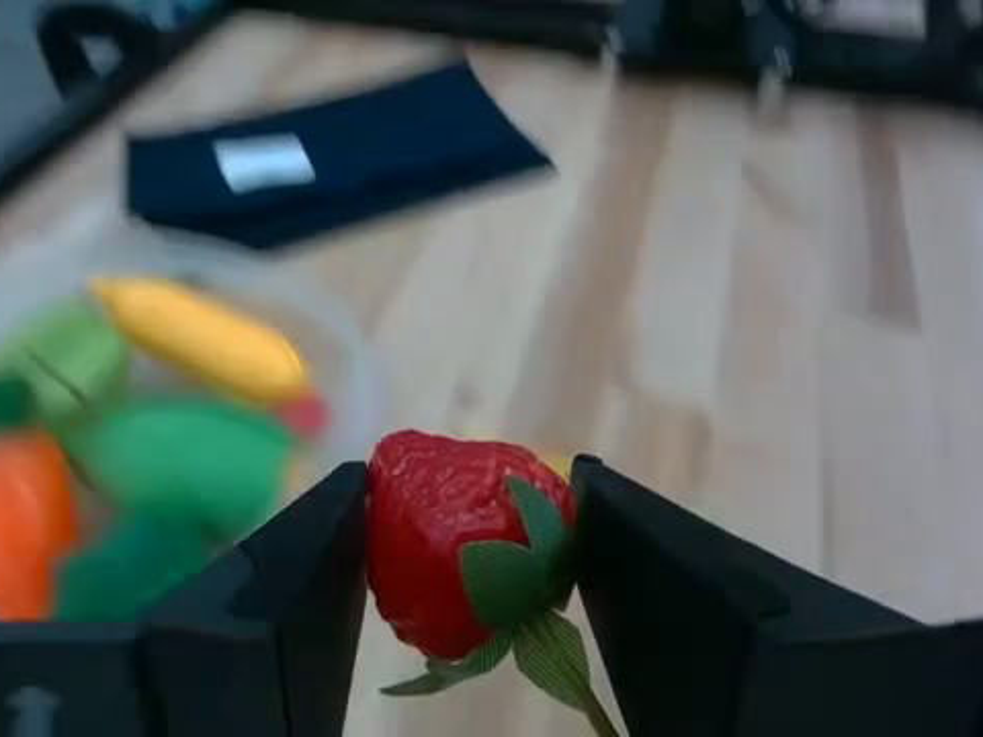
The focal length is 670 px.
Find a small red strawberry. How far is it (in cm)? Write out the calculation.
Pixel: (472, 504)
Edges: (375, 601), (572, 574)
Apparent size = sqrt((572 - 375)^2 + (601 - 574)^2) = 199 px
Physical size ≈ 2.8 cm
Depth = focal length * physical size / apparent size = 670 * 2.8 / 199 = 9.4 cm
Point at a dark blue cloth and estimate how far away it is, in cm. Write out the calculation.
Pixel: (408, 142)
Edges: (129, 210), (508, 122)
Apparent size = sqrt((508 - 129)^2 + (210 - 122)^2) = 389 px
Physical size ≈ 22.9 cm
Depth = focal length * physical size / apparent size = 670 * 22.9 / 389 = 39.4 cm
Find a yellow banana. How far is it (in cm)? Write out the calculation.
Pixel: (195, 334)
Edges: (182, 372), (216, 301)
Apparent size = sqrt((216 - 182)^2 + (372 - 301)^2) = 79 px
Physical size ≈ 3.2 cm
Depth = focal length * physical size / apparent size = 670 * 3.2 / 79 = 27.1 cm
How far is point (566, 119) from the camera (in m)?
0.431
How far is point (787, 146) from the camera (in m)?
0.404
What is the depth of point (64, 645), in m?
0.035
